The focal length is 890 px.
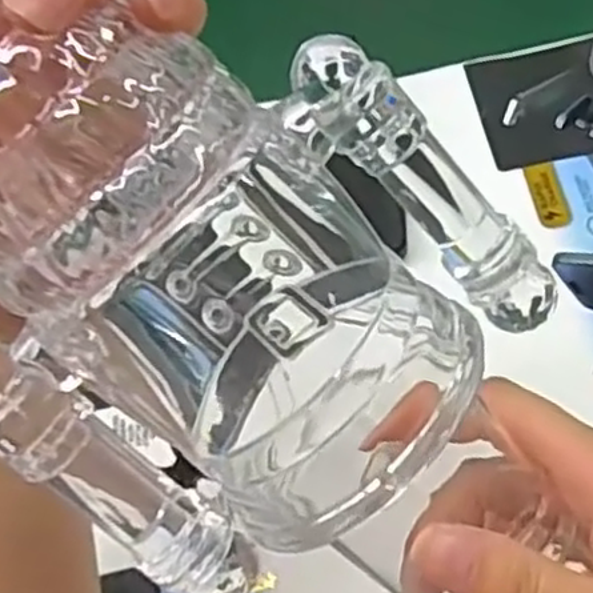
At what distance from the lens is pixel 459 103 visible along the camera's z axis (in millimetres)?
495

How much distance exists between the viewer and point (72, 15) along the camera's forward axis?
6.65 inches

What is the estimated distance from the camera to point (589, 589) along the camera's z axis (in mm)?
227

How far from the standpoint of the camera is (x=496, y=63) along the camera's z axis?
0.51 metres

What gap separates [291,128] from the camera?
0.672 feet

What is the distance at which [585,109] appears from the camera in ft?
1.59

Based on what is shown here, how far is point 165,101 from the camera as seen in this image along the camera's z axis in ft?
0.61

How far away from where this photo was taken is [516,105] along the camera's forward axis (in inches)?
19.42

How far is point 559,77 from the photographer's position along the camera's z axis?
0.49 metres
